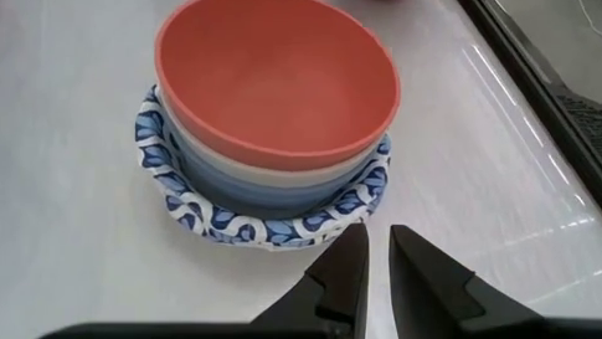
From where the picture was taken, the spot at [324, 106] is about 0.297 meters away.
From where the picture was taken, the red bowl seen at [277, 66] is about 0.303 meters away.
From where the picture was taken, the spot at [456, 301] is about 0.062 meters away.
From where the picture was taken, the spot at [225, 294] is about 0.271 meters away.
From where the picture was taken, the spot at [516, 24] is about 2.135 meters away.
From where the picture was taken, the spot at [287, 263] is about 0.290 meters away.
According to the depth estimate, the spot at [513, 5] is 2.260 meters from the camera.
